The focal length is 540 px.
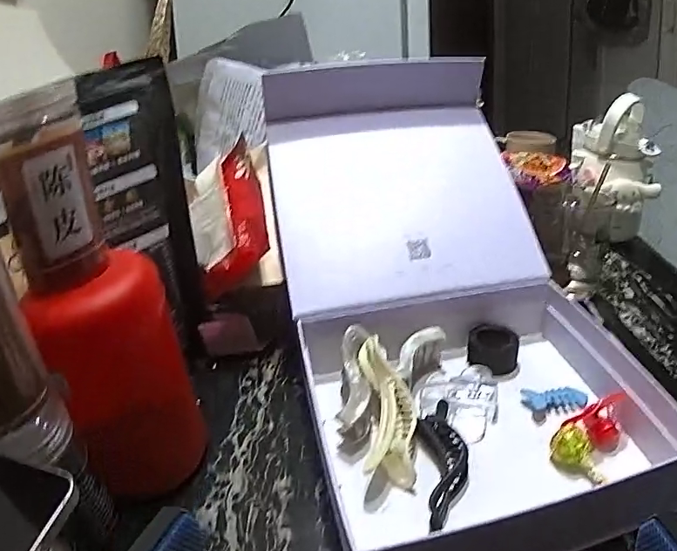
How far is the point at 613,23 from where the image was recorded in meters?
1.871

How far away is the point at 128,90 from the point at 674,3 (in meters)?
1.981

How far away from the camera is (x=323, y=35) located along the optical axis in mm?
989

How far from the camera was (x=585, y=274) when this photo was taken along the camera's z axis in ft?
1.627

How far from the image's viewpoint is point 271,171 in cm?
48.7

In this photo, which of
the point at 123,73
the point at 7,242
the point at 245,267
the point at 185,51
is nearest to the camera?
the point at 7,242

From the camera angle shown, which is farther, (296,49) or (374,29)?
(374,29)

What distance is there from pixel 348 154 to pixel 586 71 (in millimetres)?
2750

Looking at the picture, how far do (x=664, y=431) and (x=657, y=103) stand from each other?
0.831 metres

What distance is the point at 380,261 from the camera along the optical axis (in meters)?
0.440

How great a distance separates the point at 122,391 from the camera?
0.297 metres

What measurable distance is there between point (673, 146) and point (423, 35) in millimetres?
533

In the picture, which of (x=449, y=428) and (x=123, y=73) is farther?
(x=123, y=73)

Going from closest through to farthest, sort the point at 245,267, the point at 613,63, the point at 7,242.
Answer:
the point at 7,242
the point at 245,267
the point at 613,63

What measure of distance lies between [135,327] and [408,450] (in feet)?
0.605

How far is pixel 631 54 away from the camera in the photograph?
75.71 inches

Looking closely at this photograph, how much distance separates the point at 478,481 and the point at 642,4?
220.9cm

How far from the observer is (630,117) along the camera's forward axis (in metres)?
0.594

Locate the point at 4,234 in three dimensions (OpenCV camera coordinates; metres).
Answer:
(-0.248, -0.039, 0.341)

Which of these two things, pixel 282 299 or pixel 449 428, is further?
pixel 282 299

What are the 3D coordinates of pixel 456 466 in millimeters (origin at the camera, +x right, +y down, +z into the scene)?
(72, 117, 307)

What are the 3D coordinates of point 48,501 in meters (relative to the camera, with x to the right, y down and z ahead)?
(-0.129, 0.090, 0.192)

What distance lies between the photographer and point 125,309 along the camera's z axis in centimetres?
29.1
